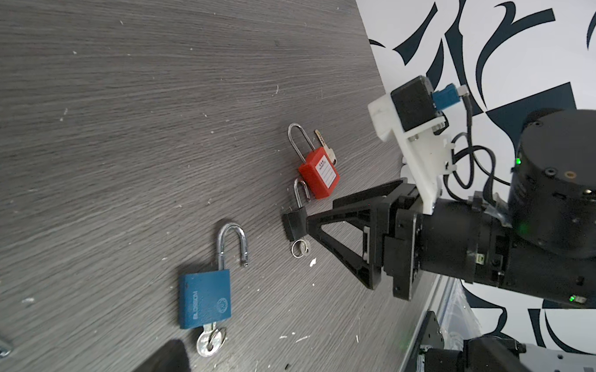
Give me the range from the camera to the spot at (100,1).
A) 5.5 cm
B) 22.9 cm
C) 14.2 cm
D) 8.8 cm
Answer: B)
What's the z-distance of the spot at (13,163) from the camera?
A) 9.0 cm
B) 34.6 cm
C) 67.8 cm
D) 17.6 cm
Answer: D)
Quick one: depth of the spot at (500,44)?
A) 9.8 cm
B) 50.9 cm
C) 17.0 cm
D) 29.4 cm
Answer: B)
